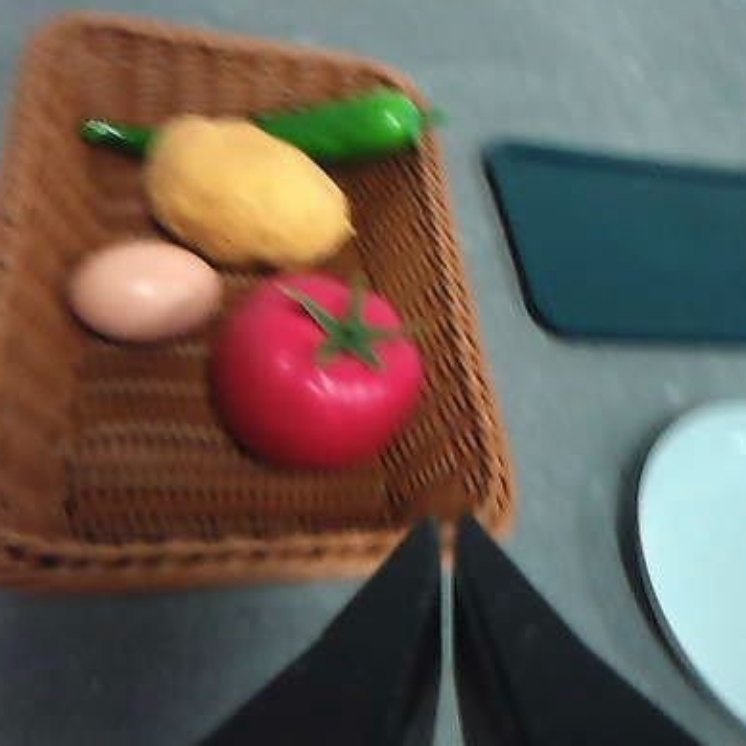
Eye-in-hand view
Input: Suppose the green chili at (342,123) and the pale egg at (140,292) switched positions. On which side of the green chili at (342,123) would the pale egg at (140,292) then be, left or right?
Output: right
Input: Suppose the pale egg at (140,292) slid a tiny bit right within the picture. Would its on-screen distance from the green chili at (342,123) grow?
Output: no
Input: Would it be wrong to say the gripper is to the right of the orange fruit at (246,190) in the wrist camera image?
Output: no
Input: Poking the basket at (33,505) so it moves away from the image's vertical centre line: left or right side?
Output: right
